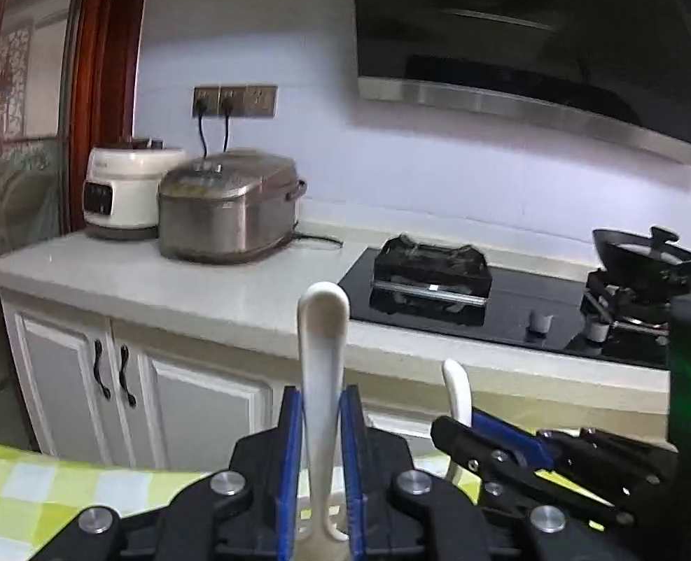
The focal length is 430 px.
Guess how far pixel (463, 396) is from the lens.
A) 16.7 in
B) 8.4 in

B)

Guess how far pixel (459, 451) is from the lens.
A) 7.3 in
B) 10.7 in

A)

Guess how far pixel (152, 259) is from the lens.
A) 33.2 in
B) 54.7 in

A)

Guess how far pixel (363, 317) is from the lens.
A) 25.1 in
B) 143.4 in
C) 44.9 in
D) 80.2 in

A)

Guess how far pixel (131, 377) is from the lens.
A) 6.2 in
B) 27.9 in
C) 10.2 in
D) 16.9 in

B)

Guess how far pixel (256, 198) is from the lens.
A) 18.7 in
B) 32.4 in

B)

